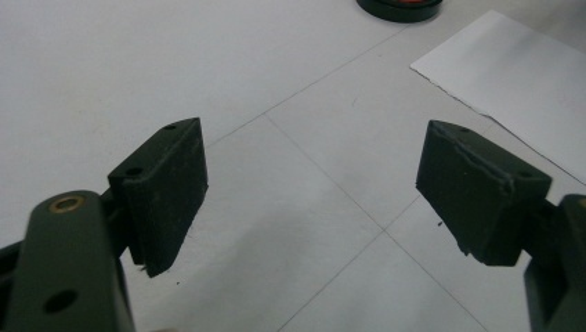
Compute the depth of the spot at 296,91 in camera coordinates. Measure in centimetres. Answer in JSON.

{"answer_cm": 18.7}

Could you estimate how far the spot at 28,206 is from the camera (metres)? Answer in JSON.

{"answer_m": 0.141}

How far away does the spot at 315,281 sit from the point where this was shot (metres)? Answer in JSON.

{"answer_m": 0.129}

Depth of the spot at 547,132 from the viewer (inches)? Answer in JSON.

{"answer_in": 6.9}

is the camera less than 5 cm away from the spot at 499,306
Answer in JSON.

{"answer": false}

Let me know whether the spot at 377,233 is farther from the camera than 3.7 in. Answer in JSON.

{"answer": true}

